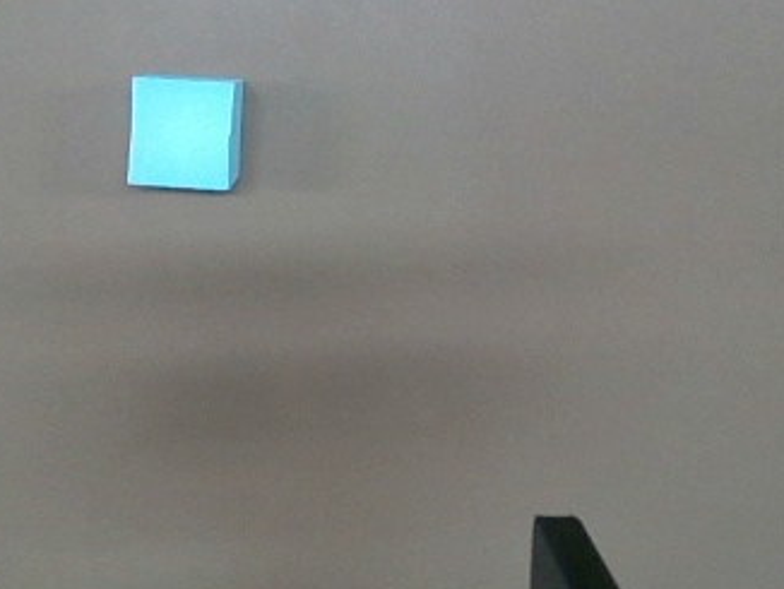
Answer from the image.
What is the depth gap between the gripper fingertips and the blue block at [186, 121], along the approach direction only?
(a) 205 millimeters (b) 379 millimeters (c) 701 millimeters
(b) 379 millimeters
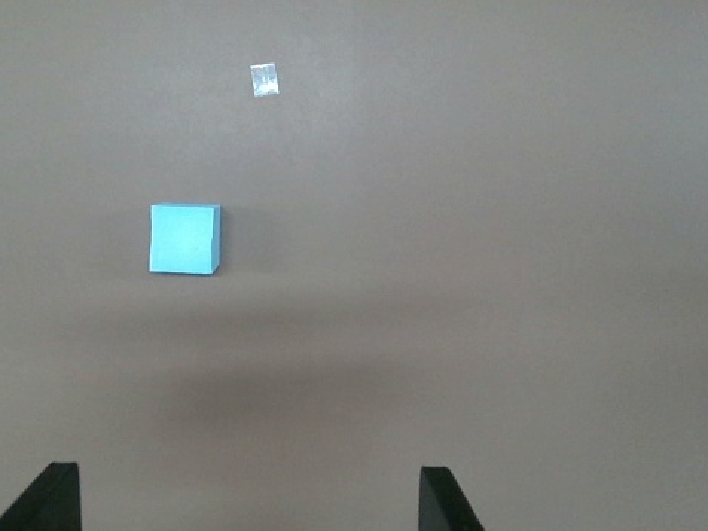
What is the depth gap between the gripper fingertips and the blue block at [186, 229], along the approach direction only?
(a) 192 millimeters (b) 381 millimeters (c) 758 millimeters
(b) 381 millimeters
